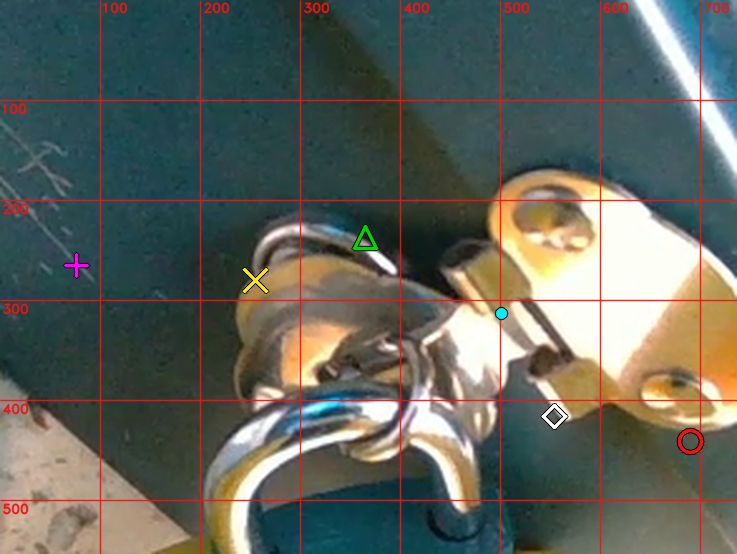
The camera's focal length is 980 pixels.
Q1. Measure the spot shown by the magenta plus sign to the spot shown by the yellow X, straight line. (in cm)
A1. ~1.7 centimetres.

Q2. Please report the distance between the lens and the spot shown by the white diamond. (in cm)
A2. ~7.4 centimetres.

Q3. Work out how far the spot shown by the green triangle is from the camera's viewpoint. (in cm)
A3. ~6.5 centimetres.

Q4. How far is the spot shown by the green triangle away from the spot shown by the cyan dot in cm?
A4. ~1.0 centimetres.

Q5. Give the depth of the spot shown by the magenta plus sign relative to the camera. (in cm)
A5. ~7.5 centimetres.

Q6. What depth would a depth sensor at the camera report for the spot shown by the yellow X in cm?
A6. ~6.7 centimetres.

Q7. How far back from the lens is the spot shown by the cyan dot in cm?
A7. ~6.5 centimetres.

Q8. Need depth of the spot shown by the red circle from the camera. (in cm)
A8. ~6.7 centimetres.

